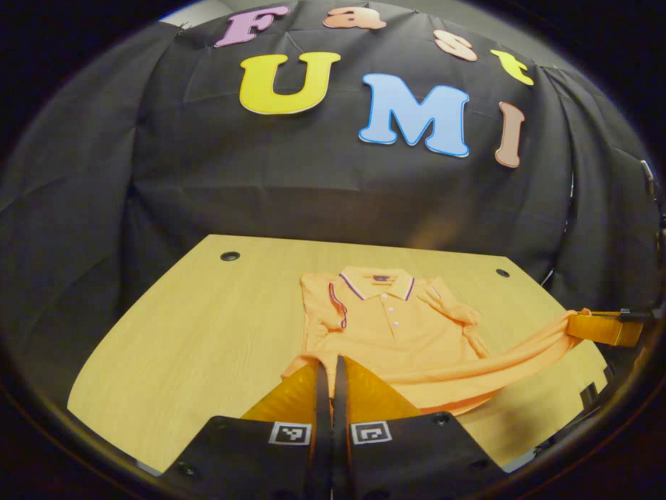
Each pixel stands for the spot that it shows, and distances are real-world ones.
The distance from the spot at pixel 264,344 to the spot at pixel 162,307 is 24.9 centimeters.
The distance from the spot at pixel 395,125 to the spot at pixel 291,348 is 71.8 centimeters.
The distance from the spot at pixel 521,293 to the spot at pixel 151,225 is 139.7 centimeters.
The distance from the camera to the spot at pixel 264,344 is 33.5 centimeters.
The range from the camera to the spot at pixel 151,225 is 76.2 centimeters.
